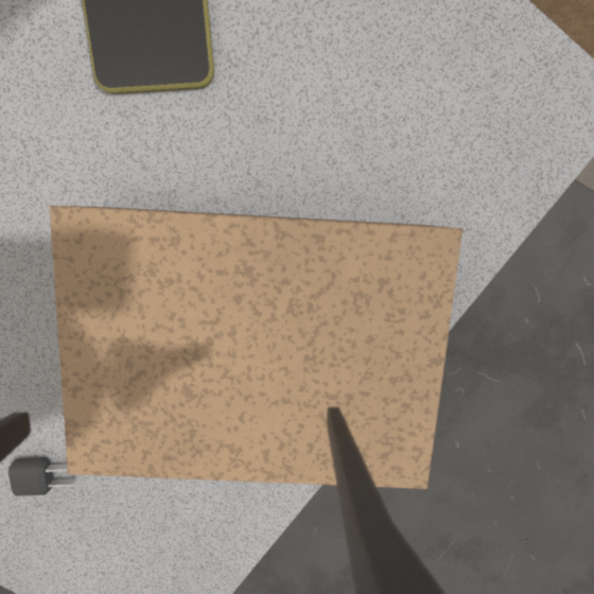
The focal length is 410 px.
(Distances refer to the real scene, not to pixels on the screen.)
spatial distance the point at 110,517 to the point at 89,418 ... 0.138m
the box at pixel 248,343 distance from lens ... 0.224m
distance from camera to the plug at pixel 35,476 ... 0.294m
the point at 110,517 depth (from camera) ... 0.319m
